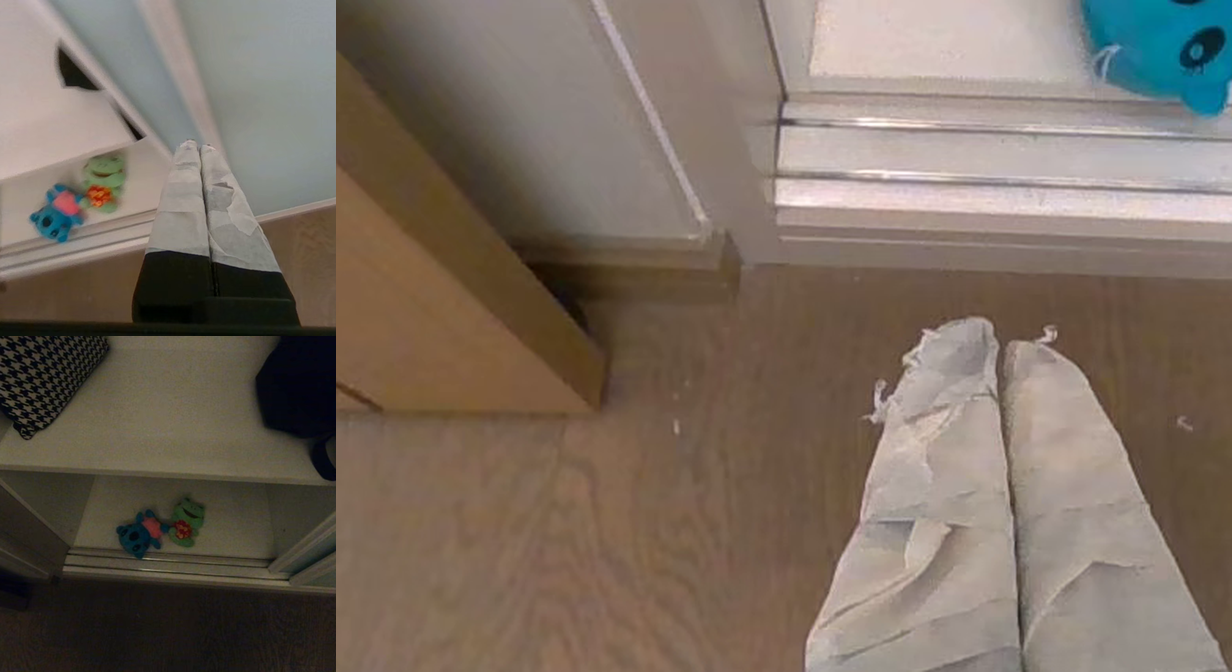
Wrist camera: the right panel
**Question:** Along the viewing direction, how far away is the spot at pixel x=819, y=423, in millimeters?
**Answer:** 745 millimeters.

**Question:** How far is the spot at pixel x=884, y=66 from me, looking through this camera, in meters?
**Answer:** 0.759 meters.

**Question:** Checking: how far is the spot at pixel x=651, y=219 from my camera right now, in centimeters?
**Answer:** 71.3 centimeters.

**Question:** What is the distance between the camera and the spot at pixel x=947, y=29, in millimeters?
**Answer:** 763 millimeters.

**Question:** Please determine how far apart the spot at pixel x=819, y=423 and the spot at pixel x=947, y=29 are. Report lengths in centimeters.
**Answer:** 30.5 centimeters.

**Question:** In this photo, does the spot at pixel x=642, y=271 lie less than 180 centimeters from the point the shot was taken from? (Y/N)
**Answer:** Y.

